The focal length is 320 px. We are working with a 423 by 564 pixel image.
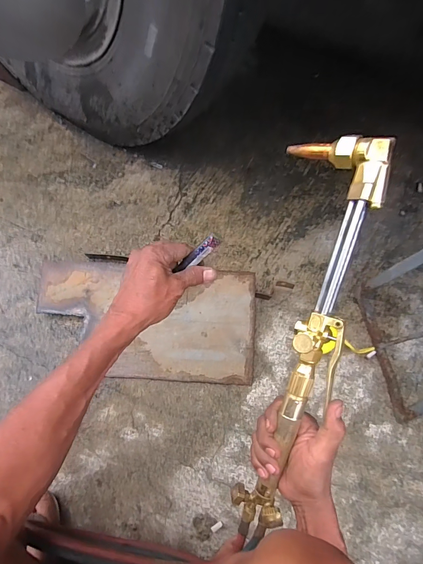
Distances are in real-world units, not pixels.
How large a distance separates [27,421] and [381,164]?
15.72 inches

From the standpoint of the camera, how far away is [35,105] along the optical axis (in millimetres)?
1031

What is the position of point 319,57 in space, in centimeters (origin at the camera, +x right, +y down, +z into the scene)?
(31.8, -65.0, 120.6)

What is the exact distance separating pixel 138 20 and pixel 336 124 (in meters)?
0.638

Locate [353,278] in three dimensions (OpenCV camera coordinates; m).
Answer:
(0.350, 0.015, 0.854)

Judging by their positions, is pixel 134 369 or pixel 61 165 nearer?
pixel 134 369

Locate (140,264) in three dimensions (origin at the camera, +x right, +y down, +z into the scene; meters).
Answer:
(-0.085, -0.011, 0.374)

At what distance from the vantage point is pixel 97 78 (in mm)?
805

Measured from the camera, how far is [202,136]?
100.9 centimetres

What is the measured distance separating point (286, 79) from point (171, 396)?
39.10 inches

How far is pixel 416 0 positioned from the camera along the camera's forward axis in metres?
1.033

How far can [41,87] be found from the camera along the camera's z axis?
3.008 ft

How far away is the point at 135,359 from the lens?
67.4 centimetres

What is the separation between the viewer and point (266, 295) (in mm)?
780

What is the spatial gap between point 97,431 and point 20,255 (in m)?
0.485

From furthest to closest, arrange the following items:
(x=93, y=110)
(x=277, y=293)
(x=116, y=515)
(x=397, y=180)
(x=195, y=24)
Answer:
(x=397, y=180) > (x=93, y=110) > (x=277, y=293) > (x=195, y=24) > (x=116, y=515)

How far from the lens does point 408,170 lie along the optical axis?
1.063 m

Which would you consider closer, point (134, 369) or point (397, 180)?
point (134, 369)

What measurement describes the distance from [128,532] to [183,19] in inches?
34.77

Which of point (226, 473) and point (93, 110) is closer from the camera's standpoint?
point (226, 473)

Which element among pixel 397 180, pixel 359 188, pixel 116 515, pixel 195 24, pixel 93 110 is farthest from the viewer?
pixel 397 180

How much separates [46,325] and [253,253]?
1.751 feet

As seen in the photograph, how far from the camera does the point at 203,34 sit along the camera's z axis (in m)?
0.618
